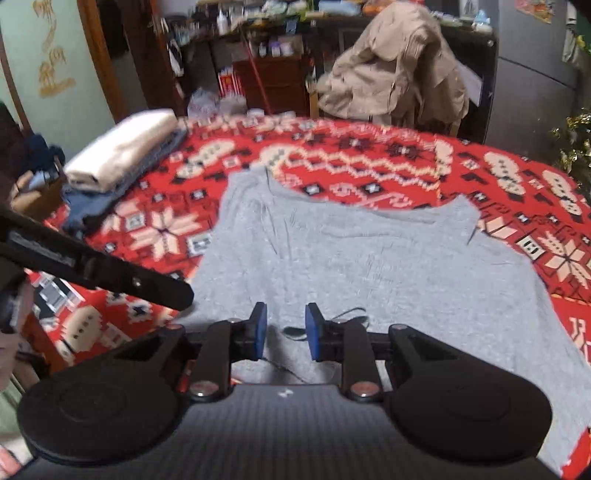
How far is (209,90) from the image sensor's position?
7.008 ft

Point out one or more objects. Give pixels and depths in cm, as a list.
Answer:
- beige coat (395, 70): 72.6 cm

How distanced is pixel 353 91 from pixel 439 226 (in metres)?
0.78

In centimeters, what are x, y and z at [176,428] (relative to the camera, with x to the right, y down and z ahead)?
(-2.1, 3.6, 4.1)

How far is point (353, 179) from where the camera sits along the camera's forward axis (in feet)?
1.14

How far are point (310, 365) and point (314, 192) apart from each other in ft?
0.71

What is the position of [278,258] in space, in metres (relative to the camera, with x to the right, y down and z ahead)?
(-0.006, 0.015, 0.251)

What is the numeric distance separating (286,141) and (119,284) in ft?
1.21

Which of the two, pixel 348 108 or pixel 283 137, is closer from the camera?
pixel 283 137

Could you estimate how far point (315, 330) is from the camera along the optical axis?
0.326 ft

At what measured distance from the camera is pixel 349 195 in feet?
1.06

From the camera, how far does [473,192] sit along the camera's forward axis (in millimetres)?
299

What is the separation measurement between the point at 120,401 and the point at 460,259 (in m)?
0.27

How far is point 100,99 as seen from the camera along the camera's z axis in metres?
1.35

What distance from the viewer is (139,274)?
0.577 feet

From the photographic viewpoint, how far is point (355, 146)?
413mm

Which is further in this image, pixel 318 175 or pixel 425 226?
pixel 318 175

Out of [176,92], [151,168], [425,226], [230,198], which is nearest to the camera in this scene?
[425,226]
